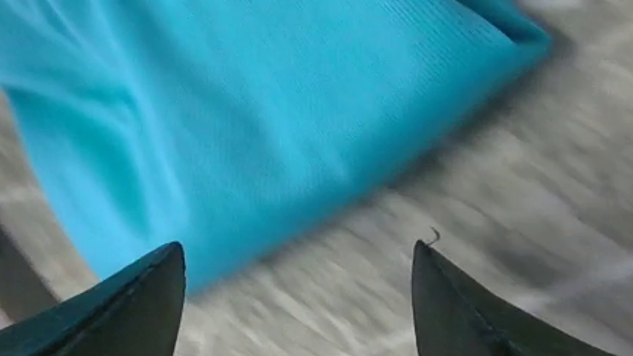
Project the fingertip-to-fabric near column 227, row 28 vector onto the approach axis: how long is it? 49 mm or so.
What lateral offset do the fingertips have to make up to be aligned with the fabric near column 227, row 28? Roughly 19 mm to the left.
